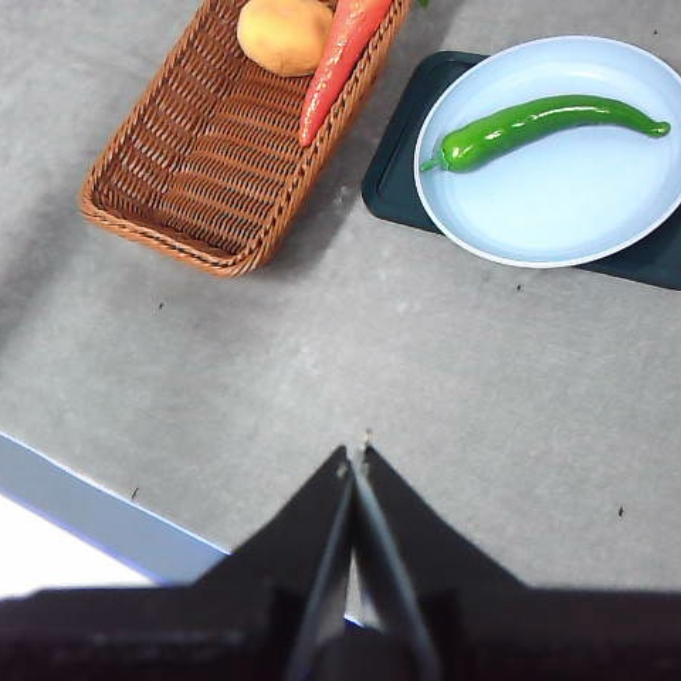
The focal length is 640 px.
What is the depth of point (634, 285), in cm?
44.1
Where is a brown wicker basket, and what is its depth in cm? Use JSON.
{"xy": [196, 170], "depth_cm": 57.9}
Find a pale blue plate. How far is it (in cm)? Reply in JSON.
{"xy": [556, 213], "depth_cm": 46.9}
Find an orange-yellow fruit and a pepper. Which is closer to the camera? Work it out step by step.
Orange-yellow fruit: pixel (283, 33), depth ≈ 53.3 cm
Pepper: pixel (545, 124), depth ≈ 47.7 cm
Compare the depths: 47.7 < 53.3
Closer: pepper
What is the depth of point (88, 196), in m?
0.54
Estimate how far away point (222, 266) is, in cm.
47.4
